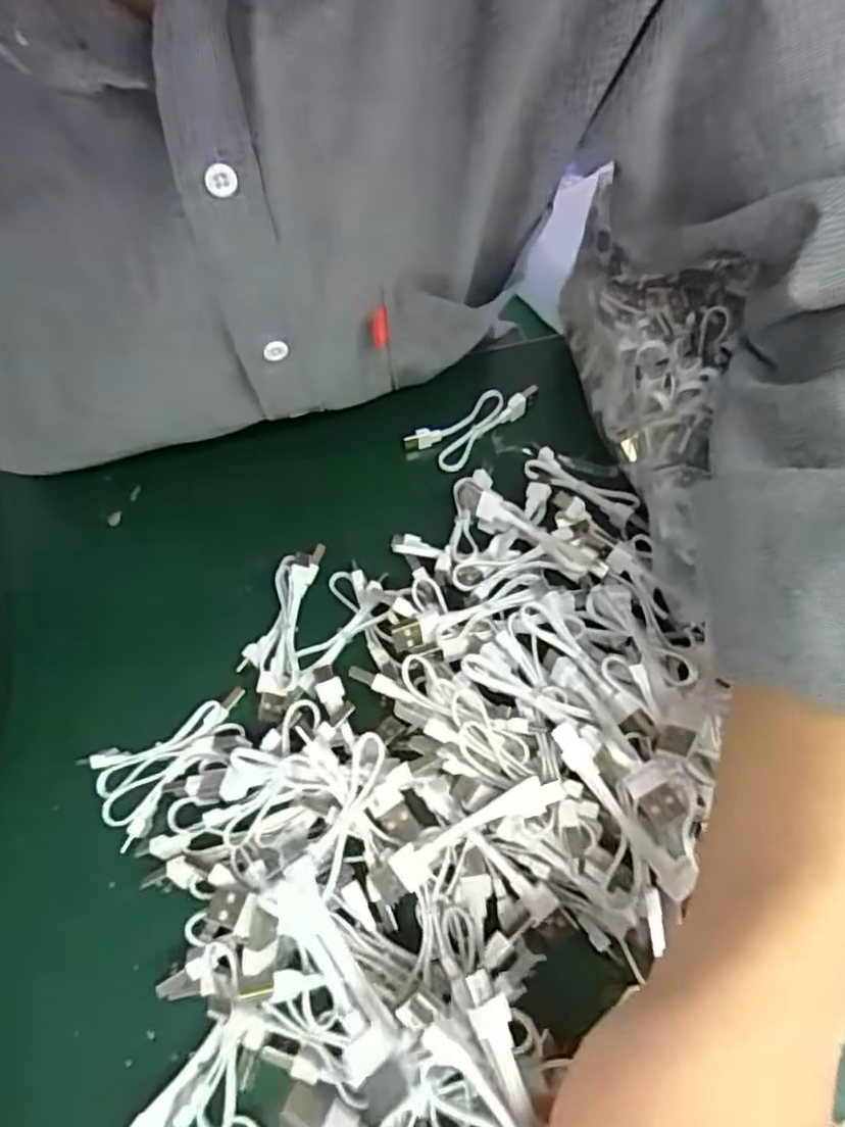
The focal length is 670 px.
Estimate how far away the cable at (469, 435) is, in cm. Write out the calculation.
Endpoints: (408, 454), (535, 385)
Real size ≈ 8.4 cm
Apparent size = √((535 - 408)² + (454 - 385)²) = 145 px
Distance from the camera = focal length · real size / apparent size = 670 · 8.4 / 145 = 38.8 cm
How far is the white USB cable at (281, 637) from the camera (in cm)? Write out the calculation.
Endpoints: (318, 544), (279, 700)
Real size ≈ 7.8 cm
Apparent size = √((318 - 279)² + (700 - 544)²) = 161 px
Distance from the camera = focal length · real size / apparent size = 670 · 7.8 / 161 = 32.5 cm
